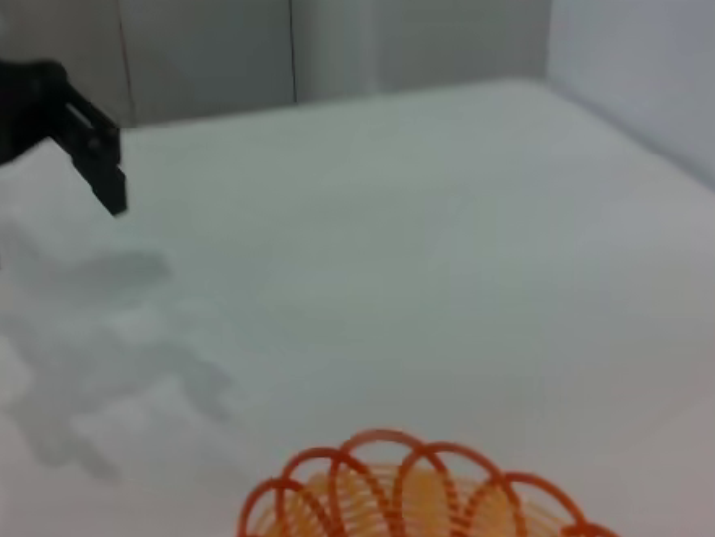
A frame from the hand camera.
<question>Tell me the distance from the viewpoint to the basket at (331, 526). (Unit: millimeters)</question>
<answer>354</answer>
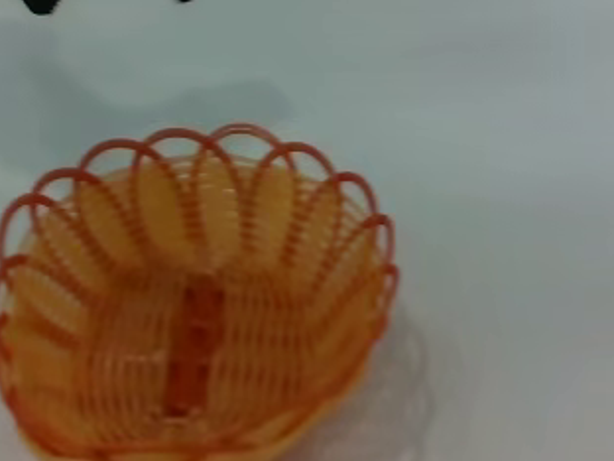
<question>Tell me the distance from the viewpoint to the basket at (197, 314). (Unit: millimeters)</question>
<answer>457</answer>
